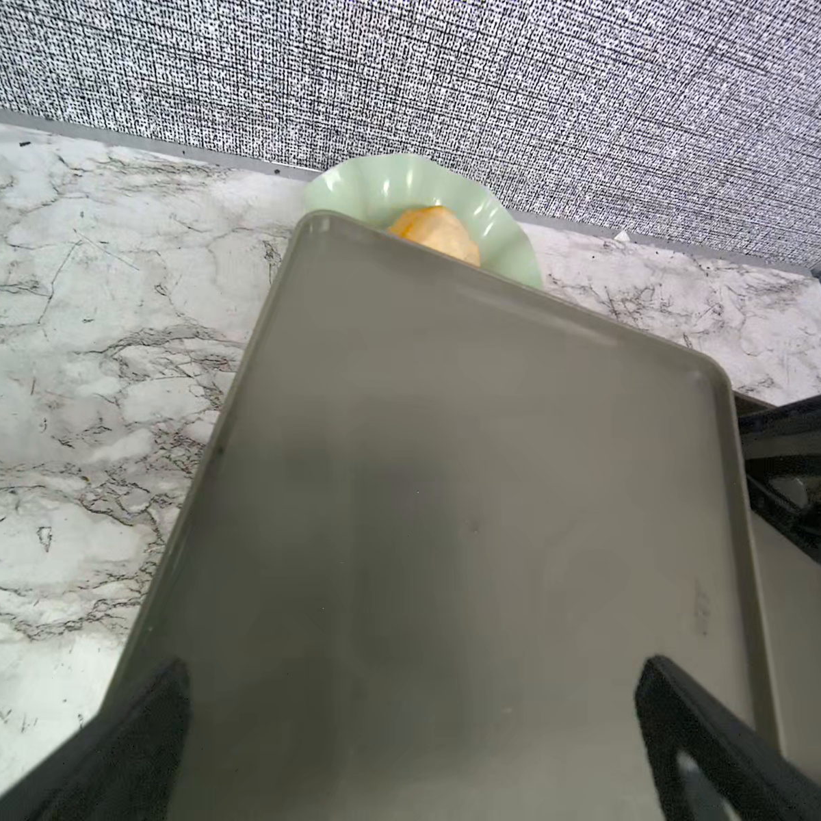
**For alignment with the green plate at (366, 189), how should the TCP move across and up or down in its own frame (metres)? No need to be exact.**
The gripper should go 0.03 metres left and 0.07 metres up.

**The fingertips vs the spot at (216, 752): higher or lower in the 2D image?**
In the 2D image, the fingertips appear higher than the spot at (216, 752).

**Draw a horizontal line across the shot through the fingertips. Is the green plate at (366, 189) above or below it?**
The green plate at (366, 189) appears above the fingertips in the shot.

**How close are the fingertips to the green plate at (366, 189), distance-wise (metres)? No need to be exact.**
0.41 metres away.

